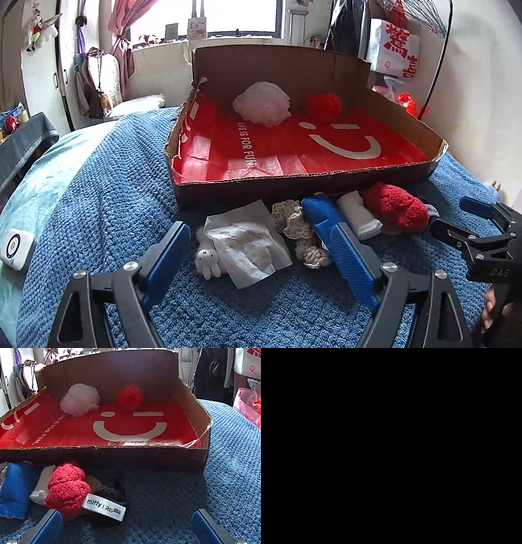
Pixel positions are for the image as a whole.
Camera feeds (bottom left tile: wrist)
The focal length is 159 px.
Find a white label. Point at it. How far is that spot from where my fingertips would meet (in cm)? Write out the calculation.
Where the fingertips would meet: pixel (127, 508), depth ~ 12.9 cm
White label: pixel (105, 507), depth ~ 12.3 cm
Ahead = object depth - fingertip depth = 12.3 - 12.9 = -0.6 cm
Right of the fingertips ~ -1.8 cm
Down from the fingertips ~ -0.3 cm
Distance = sqrt(ahead**2 + right**2 + down**2) = sqrt((-0.6)**2 + (-1.8)**2 + (-0.3)**2) = 1.9 cm
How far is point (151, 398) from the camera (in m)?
0.371
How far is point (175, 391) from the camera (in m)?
0.326
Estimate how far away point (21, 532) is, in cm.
13.0
